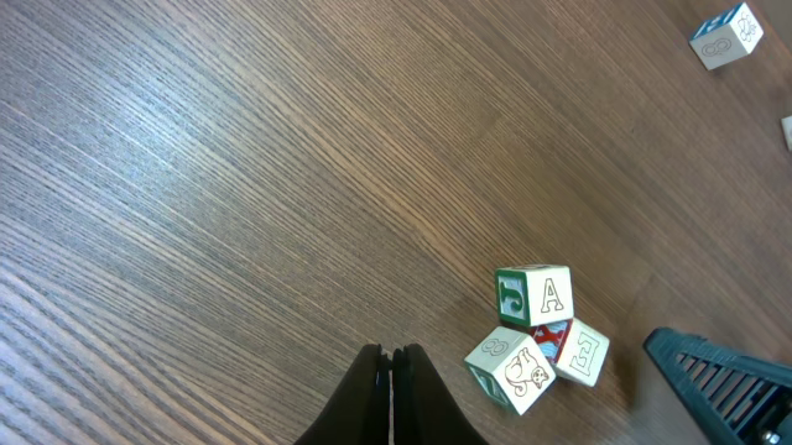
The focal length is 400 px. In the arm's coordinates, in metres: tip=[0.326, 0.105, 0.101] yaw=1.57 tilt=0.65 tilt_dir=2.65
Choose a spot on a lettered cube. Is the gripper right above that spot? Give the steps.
Lettered cube: pixel (535, 286)
Spot straight below the gripper: (316, 311)
Error right in the picture ≈ 0.112 m
Error up in the picture ≈ 0.013 m
Picture right, in the arm's axes = (cos(yaw), sin(yaw)) = (cos(1.57), sin(1.57)) = (0.001, 1.000)
Picture up, in the arm's axes = (-sin(yaw), cos(yaw)) = (-1.000, 0.001)
Move = error right × picture right + error up × picture up = 0.112 × (0.001, 1.000) + 0.013 × (-1.000, 0.001) = (-0.013, 0.112) m
Target = tip + move = (0.326, 0.105) + (-0.013, 0.112) = (0.313, 0.217) m
Length of the move = √((-0.013)² + 0.112²) = 0.113 m
Lined up (within 0.02 m)? 0.113 ≥ 0.02, so no
